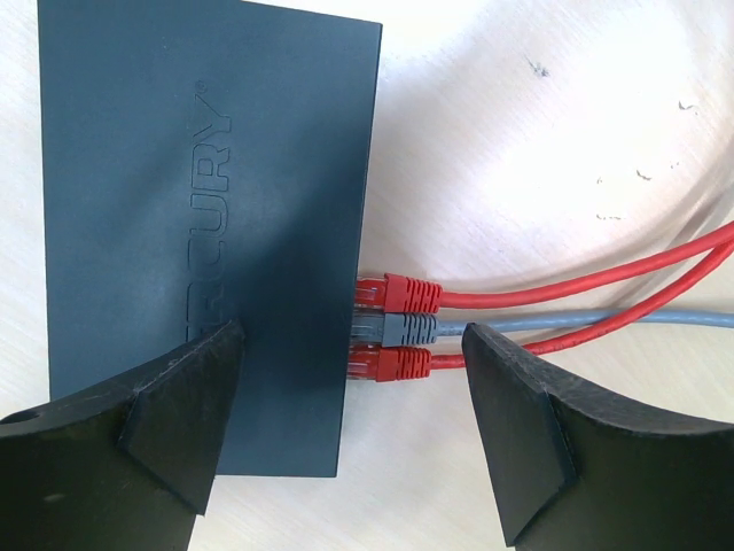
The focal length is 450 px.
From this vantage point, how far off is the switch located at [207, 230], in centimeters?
Looks like 14.5 cm.

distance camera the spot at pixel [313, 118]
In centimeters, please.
Its depth is about 14.2 cm.

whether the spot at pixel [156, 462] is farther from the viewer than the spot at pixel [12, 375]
no

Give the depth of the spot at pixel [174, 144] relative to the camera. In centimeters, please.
About 13.8 cm from the camera.

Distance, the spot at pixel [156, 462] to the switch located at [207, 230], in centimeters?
They're about 7.6 cm apart.

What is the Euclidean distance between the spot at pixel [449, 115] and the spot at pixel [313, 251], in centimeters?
Straight line: 7.6 cm.

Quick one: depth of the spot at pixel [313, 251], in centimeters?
Depth: 15.0 cm.

